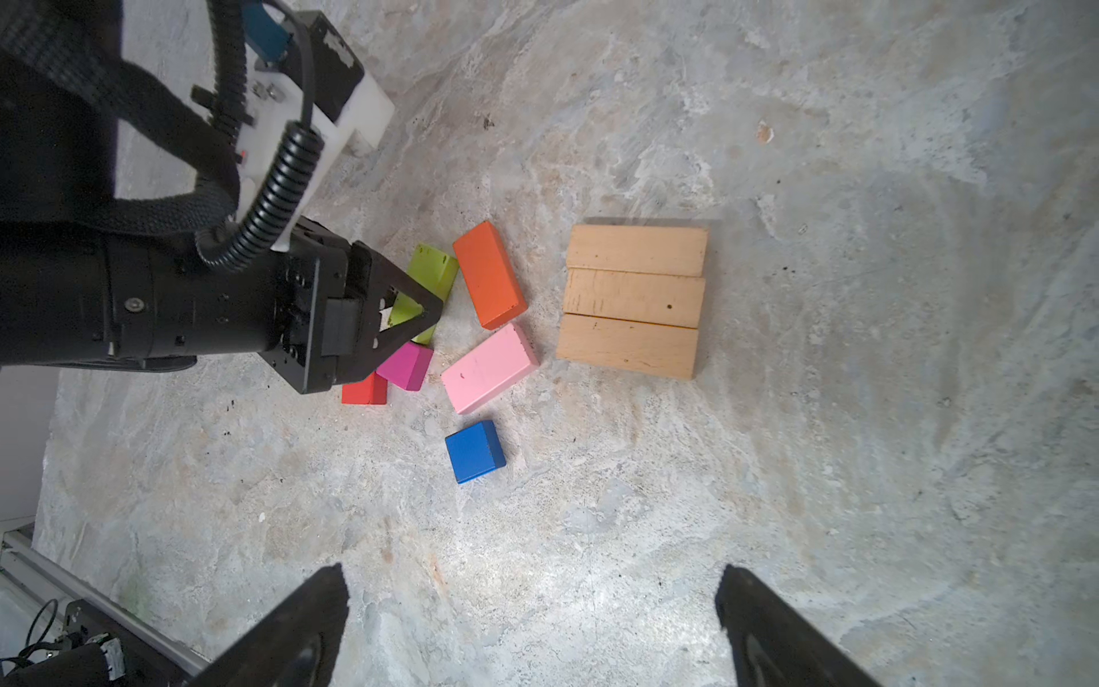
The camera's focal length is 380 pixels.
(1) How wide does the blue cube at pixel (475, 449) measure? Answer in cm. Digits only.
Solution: 3.3
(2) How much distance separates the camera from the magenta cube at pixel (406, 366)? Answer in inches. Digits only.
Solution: 10.4
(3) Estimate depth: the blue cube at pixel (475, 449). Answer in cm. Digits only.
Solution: 24.0
